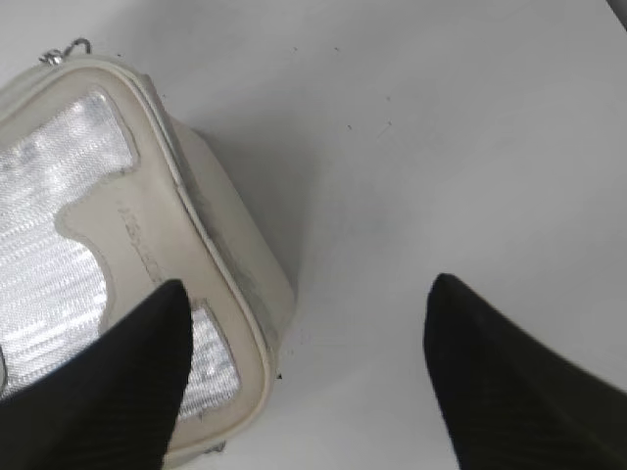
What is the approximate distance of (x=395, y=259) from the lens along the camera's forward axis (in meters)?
0.341

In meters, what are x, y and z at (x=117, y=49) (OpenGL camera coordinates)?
(-0.149, 0.126, -0.364)

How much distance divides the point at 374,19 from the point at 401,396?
271 millimetres

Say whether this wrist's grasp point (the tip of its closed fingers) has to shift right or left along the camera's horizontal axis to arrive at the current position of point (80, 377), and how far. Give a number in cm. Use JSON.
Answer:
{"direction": "left", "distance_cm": 3.6}

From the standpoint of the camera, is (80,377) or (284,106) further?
(284,106)

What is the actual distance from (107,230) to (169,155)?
44 millimetres

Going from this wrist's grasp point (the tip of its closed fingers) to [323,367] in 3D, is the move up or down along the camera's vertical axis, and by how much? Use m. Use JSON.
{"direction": "down", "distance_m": 0.080}

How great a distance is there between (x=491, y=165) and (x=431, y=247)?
0.072m

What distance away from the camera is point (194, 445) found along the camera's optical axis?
20.2 cm

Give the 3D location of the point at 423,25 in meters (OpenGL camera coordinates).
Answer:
(0.079, 0.141, -0.355)

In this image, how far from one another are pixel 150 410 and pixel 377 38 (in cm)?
32.1

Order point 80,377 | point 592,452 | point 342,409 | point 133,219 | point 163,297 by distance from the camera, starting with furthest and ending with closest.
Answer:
point 342,409 > point 133,219 > point 163,297 > point 80,377 > point 592,452

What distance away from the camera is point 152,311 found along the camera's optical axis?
9.9cm

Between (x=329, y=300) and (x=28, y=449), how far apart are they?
288mm

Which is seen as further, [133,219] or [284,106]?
[284,106]

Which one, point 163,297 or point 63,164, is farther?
point 63,164

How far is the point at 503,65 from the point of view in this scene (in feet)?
1.149

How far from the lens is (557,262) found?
33.6cm

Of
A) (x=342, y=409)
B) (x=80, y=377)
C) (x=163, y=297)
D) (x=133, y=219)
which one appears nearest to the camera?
(x=80, y=377)

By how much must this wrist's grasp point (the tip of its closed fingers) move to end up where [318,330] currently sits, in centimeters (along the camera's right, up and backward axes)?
(0.3, -5.4, -21.8)

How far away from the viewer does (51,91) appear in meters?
0.215

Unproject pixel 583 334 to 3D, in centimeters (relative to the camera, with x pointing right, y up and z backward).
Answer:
(18.3, -8.0, -33.1)

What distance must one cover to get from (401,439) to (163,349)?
0.910 feet

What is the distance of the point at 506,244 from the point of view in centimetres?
33.9

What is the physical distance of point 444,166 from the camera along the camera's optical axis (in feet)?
1.133

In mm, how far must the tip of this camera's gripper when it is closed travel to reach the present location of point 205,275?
96

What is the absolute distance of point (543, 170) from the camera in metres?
0.342
